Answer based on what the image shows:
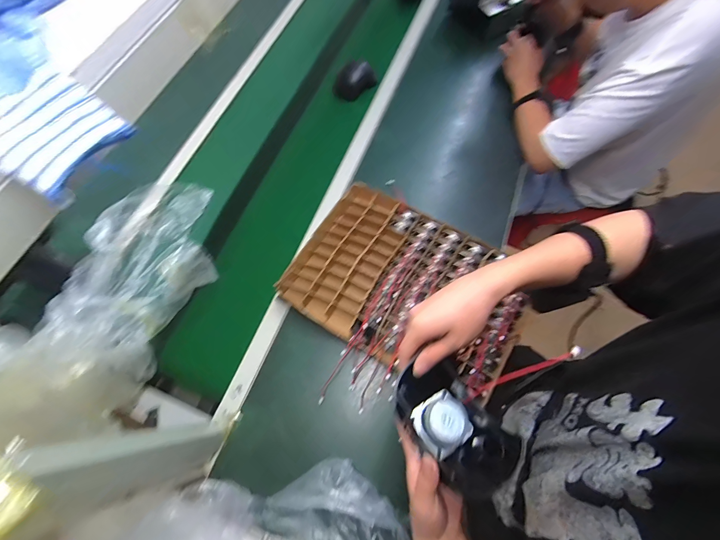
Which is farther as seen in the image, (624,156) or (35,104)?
(624,156)

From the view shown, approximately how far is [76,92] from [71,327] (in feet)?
1.895

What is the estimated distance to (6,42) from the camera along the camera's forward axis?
23.4cm

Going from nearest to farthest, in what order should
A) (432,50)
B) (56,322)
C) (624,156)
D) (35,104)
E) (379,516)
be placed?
(35,104)
(379,516)
(56,322)
(624,156)
(432,50)

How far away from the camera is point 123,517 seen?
0.480 m

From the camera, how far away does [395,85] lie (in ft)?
2.984

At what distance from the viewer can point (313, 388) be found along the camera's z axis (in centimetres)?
64.1

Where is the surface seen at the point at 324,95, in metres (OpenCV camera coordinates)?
(-0.114, -0.554, 0.990)

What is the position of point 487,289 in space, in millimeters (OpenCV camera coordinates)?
(128, 19, 315)

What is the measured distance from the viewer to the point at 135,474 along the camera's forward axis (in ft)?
1.343

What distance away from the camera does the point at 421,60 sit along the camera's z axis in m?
1.077

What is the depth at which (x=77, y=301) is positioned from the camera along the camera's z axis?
641 millimetres

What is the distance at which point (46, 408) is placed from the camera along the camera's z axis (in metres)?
0.524

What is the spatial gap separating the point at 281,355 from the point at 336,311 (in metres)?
0.146

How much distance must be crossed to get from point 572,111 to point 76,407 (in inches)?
44.87

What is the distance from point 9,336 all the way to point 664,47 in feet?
4.499

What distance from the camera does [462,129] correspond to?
91.7 cm

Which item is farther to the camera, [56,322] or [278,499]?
[56,322]

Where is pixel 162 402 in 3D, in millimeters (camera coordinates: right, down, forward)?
(-433, 290, 686)

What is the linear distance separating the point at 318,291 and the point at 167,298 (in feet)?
1.137

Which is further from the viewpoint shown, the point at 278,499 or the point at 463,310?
the point at 278,499

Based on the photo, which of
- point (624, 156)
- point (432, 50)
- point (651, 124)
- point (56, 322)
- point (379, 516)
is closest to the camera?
point (379, 516)

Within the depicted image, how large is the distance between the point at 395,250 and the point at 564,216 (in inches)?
27.40
